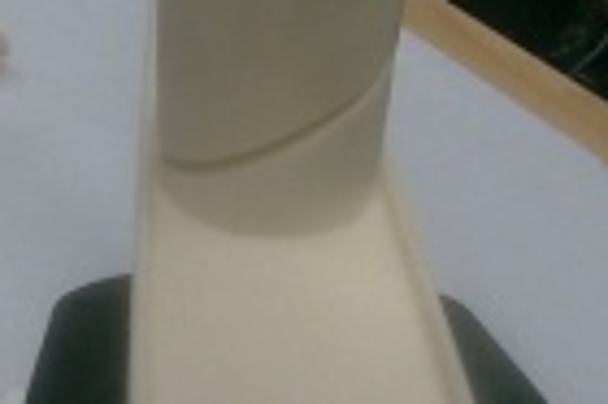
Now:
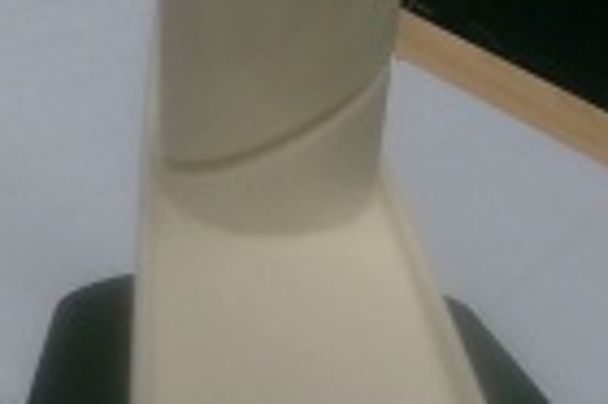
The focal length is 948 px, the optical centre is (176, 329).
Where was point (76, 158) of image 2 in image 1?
hidden
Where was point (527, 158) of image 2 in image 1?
out of view
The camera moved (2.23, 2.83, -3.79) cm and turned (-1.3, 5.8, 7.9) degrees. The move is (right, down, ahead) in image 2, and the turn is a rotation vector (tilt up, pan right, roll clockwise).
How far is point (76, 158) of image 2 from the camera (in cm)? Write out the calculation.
Match in image 1: hidden, so can't triangulate
Depth by eye ≈ 33.5 cm
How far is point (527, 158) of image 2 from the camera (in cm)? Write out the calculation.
Match in image 1: out of view, so can't triangulate
Depth by eye ≈ 39.3 cm
